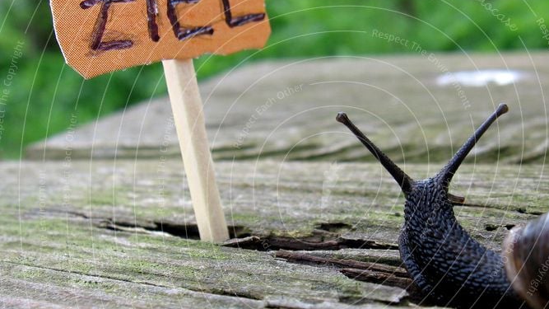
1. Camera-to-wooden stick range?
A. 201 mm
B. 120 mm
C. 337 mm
B
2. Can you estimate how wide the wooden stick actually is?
3 mm
